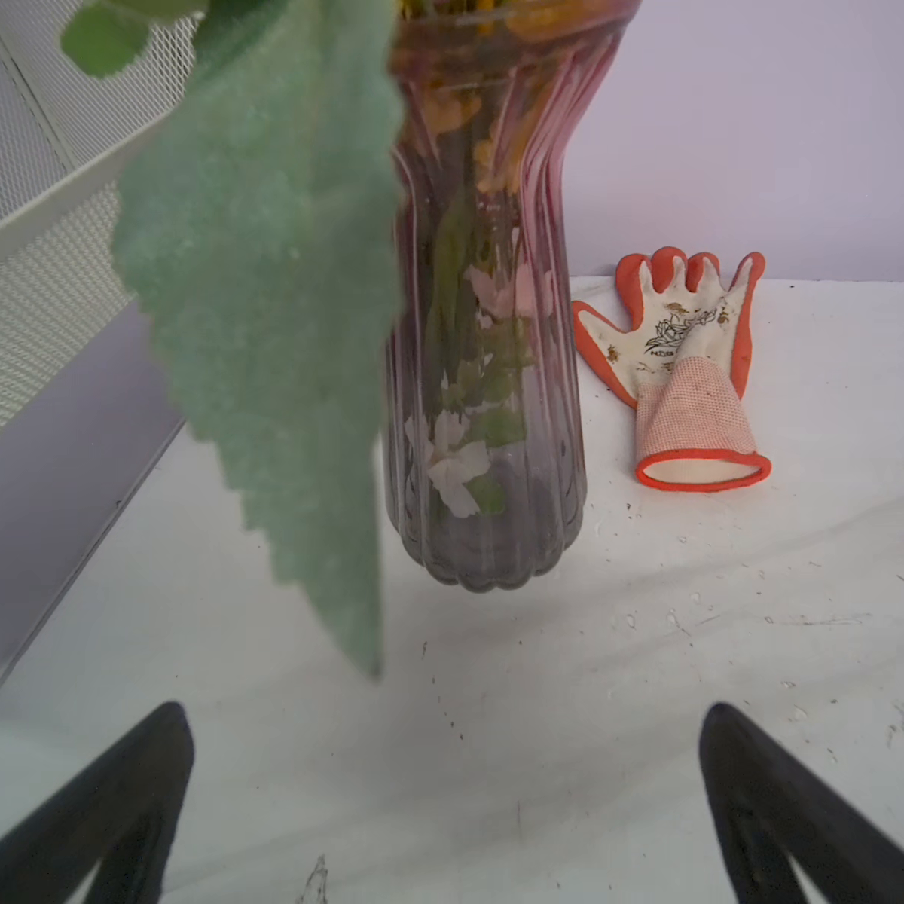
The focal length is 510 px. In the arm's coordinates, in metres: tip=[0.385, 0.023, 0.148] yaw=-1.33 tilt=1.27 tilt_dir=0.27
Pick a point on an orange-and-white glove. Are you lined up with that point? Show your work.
Orange-and-white glove: at (691, 368)
Spot straight below the gripper: (486, 861)
Offset right in the picture ≈ 0.139 m
Offset up in the picture ≈ 0.218 m
Picture right, in the arm's axes = (cos(yaw), sin(yaw)) = (cos(-1.33), sin(-1.33)) = (0.238, -0.971)
Picture up, in the arm's axes = (-sin(yaw), cos(yaw)) = (0.971, 0.238)
Move = offset right × picture right + offset up × picture up = 0.139 × (0.238, -0.971) + 0.218 × (0.971, 0.238) = (0.245, -0.083) m
Target = tip + move = (0.385, 0.023) + (0.245, -0.083) = (0.630, -0.060) m
Length of the move = √(0.245² + (-0.083)²) = 0.259 m
Lined up (within 0.02 m)? 0.259 ≥ 0.02, so no
